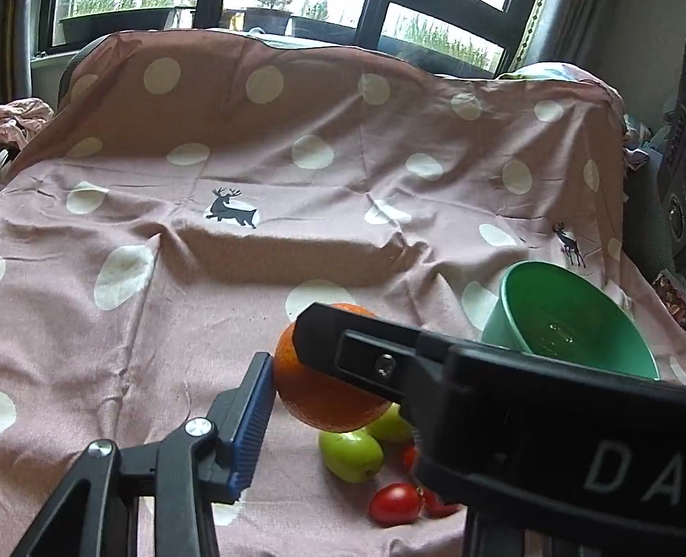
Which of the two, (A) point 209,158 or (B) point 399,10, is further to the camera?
(B) point 399,10

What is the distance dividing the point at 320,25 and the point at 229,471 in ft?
4.524

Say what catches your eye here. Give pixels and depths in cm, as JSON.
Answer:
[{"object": "green bowl", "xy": [573, 324], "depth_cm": 33.2}]

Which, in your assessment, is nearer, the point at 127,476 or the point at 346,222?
the point at 127,476

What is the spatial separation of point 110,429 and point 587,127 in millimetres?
864

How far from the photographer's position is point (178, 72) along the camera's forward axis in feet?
1.532

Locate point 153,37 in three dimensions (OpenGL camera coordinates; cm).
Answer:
(-33.8, 42.8, -43.3)

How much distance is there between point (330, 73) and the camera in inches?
21.23

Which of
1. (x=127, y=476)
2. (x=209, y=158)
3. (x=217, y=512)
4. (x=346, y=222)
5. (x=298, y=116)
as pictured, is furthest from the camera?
(x=298, y=116)

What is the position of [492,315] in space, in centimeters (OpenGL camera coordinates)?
(13.1, -3.3, -28.2)

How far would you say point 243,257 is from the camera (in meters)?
0.317

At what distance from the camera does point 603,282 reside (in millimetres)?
526

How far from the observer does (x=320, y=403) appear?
0.100 metres

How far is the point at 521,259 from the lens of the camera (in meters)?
0.461

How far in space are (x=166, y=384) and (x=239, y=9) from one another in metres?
1.282

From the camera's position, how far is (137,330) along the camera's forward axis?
219mm

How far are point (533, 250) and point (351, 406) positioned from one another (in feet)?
1.699

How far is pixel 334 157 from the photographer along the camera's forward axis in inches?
20.35
